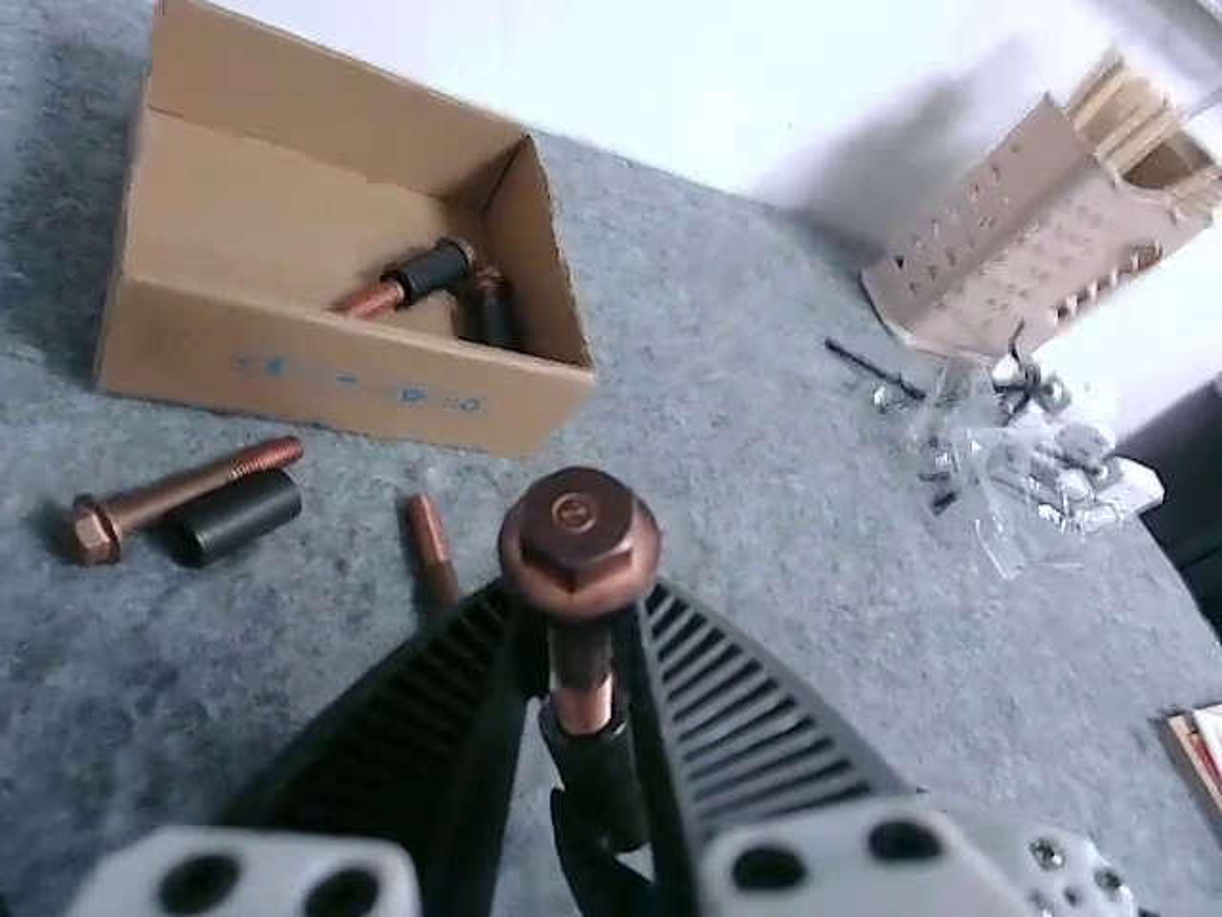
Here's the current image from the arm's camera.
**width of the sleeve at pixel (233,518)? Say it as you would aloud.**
Two centimetres

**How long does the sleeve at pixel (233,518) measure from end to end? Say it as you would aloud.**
Four centimetres

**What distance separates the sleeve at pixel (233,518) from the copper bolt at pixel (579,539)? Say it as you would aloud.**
Seventeen centimetres

